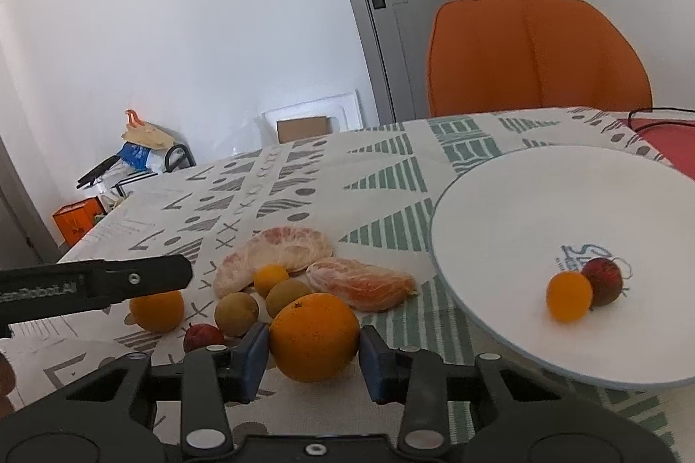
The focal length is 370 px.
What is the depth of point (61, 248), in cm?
231.2
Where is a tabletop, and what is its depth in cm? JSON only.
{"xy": [355, 153], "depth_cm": 39.7}
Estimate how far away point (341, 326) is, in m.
0.126
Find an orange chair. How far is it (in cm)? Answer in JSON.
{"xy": [538, 58], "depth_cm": 56.9}
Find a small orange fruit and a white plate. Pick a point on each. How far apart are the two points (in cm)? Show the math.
Small orange fruit: pixel (272, 280), depth ~ 22.9 cm
White plate: pixel (530, 193), depth ~ 22.3 cm
Difference across the image ~ 18.2 cm
Depth difference = 22.9 - 22.3 = 0.6 cm
Straight-line distance = sqrt(difference across the image**2 + depth difference**2) = sqrt(18.2**2 + 0.6**2) = 18.2 cm
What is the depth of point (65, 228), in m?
2.182
